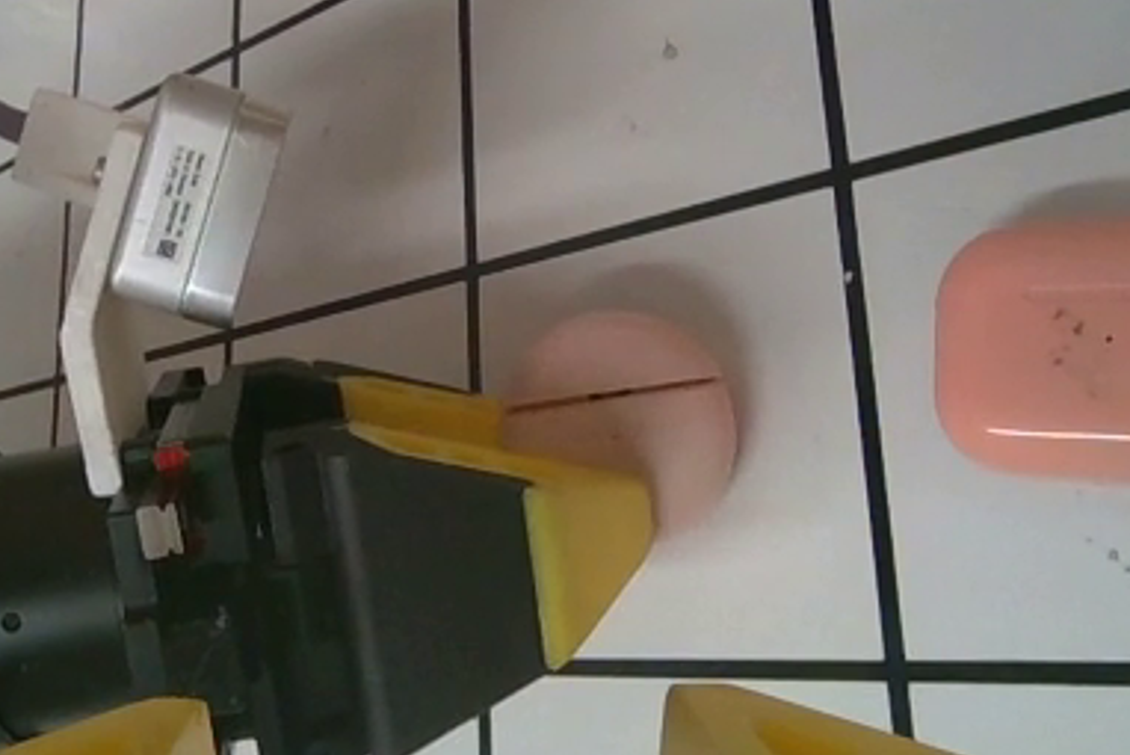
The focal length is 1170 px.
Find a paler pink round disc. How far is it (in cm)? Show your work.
Pixel: (667, 436)
Endpoints: (530, 350), (732, 469)
Span in pixels = √((732 - 530)² + (469 - 350)²) = 234 px
Physical span ≈ 5.2 cm
Depth = focal length × physical span / span in pixels = 1170 × 5.2 / 234 = 26.0 cm
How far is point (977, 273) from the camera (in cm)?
20.6
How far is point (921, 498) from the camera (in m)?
0.222
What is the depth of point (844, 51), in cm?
24.9
